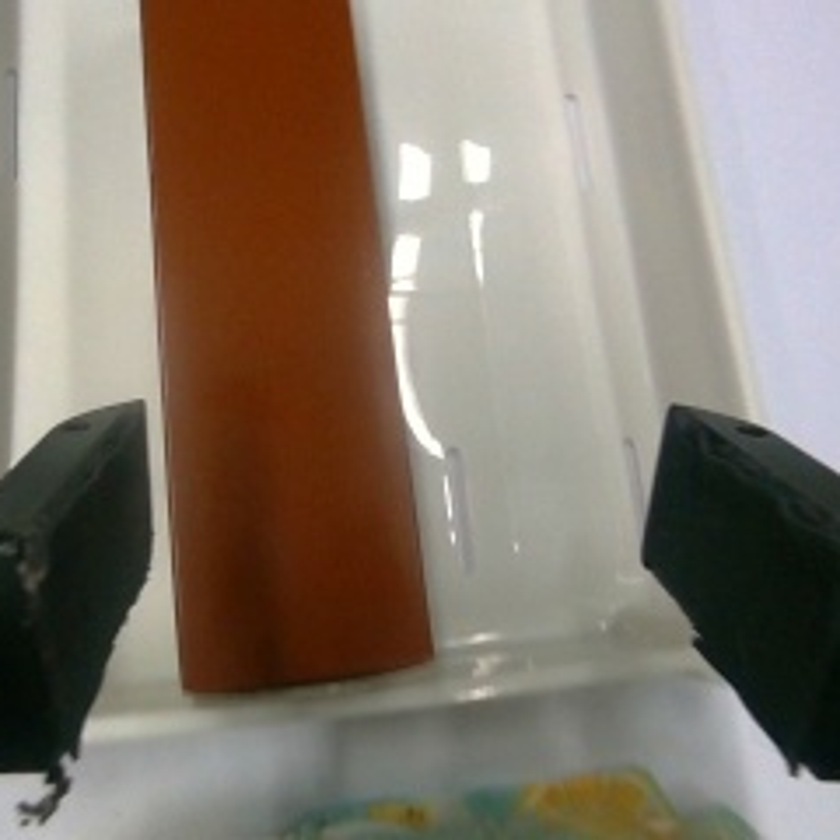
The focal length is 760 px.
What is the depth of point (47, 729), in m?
0.071
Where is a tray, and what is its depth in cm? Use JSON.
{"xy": [565, 351], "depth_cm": 22.9}
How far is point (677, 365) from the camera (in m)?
0.217
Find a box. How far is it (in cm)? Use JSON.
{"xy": [274, 351], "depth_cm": 15.4}
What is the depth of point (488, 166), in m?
0.237
